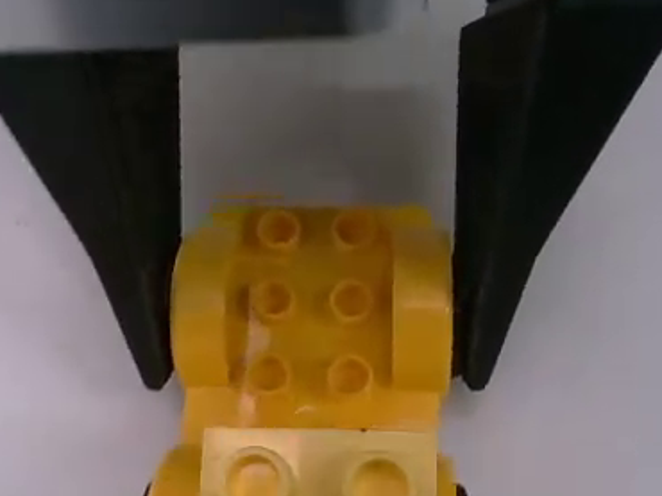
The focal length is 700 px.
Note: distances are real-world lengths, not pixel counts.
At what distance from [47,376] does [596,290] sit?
0.132m

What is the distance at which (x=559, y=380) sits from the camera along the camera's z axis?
0.514 ft

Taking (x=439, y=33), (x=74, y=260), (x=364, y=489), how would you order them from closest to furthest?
(x=364, y=489) < (x=74, y=260) < (x=439, y=33)

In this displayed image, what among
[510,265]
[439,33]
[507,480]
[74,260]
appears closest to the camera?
[510,265]

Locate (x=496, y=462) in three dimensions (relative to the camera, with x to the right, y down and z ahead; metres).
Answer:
(0.036, 0.047, 0.149)

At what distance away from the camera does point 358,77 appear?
196 mm

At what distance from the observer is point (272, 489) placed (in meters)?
0.092

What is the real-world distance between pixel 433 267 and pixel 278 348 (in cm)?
3.5

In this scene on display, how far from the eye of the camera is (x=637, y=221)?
6.82 inches

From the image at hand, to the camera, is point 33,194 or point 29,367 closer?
point 29,367

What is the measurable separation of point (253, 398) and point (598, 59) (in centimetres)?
8.4

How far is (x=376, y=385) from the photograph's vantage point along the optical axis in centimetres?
13.6

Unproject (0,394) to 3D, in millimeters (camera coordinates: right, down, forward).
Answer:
(-79, 35, 162)

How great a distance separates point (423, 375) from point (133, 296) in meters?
0.057

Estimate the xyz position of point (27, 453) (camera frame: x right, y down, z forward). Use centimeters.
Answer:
(-7.0, 4.8, 15.5)

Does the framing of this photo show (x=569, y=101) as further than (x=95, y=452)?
No

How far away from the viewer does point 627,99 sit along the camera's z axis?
10.8cm

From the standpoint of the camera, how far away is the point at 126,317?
0.132 m

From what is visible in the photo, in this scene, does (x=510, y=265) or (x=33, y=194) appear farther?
(x=33, y=194)

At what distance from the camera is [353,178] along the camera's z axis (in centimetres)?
18.2

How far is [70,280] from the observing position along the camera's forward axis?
174mm
